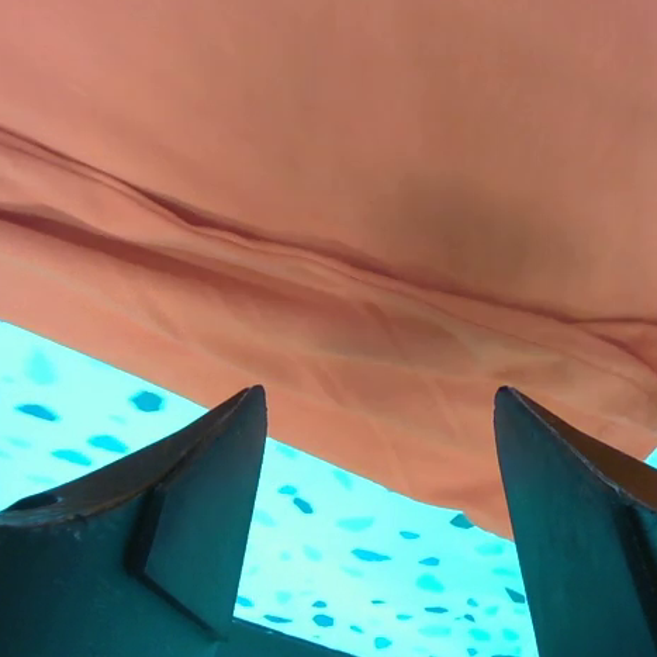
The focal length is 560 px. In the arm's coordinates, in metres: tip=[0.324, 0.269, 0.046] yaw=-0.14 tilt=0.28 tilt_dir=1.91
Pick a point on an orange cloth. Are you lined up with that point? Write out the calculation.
Orange cloth: pixel (380, 204)
Spot straight below the gripper: (395, 318)
Offset right in the image ≈ -0.005 m
Offset up in the image ≈ 0.040 m
Image right, in the arm's axes = (cos(yaw), sin(yaw)) = (cos(-0.14), sin(-0.14)) = (0.990, -0.140)
Image up, in the arm's axes = (-sin(yaw), cos(yaw)) = (0.140, 0.990)
Move = offset right × image right + offset up × image up = -0.005 × (0.990, -0.140) + 0.040 × (0.140, 0.990) = (0.001, 0.040) m
New position = tip + move = (0.324, 0.269) + (0.001, 0.040) = (0.325, 0.309) m
Length of the move = √(0.001² + 0.040²) = 0.040 m
Lined up (within 0.02 m)? 0.040 ≥ 0.02, so no
